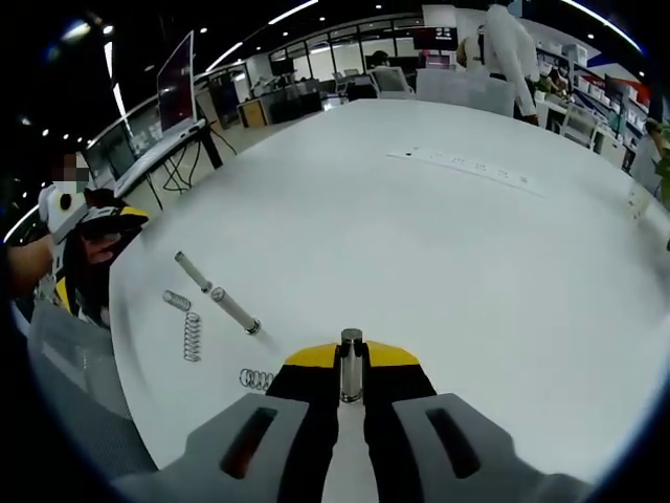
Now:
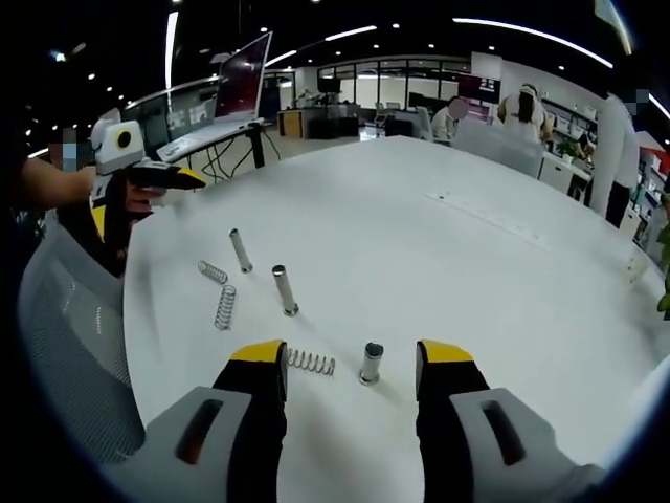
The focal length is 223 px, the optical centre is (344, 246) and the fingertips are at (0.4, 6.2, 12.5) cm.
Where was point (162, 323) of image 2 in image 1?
[145, 362]
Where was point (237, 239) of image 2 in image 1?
[186, 262]
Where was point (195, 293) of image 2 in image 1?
[165, 326]
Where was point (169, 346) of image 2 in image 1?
[155, 386]
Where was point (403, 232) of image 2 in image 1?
[369, 204]
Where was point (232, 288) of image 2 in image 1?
[195, 315]
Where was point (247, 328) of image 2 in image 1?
[215, 356]
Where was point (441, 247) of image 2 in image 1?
[415, 214]
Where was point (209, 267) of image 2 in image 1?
[174, 296]
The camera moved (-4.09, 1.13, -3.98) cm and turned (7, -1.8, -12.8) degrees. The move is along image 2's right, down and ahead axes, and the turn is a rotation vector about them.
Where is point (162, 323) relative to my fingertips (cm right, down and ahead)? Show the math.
Match in image 1: (145, 362)
Lens distortion: too large to triangulate
Estimated depth ≈ 18.6 cm
Right of the camera ≈ -21.6 cm
Down from the camera ≈ 9.1 cm
From the fingertips = (right, down, depth) - fingertips = (-21.6, 9.1, 18.6) - (0.4, 6.2, 12.5) = (-22.0, 2.9, 6.1) cm
Between the fingers? no
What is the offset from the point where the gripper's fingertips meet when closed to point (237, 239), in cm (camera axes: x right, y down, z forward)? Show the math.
Match in image 1: (186, 262)
Lens distortion: too large to triangulate
Estimated depth ≈ 23.1 cm
Right of the camera ≈ -12.1 cm
Down from the camera ≈ -0.8 cm
From the fingertips = (right, down, depth) - fingertips = (-12.1, -0.8, 23.1) - (0.4, 6.2, 12.5) = (-12.5, -7.0, 10.6) cm
Between the fingers? no
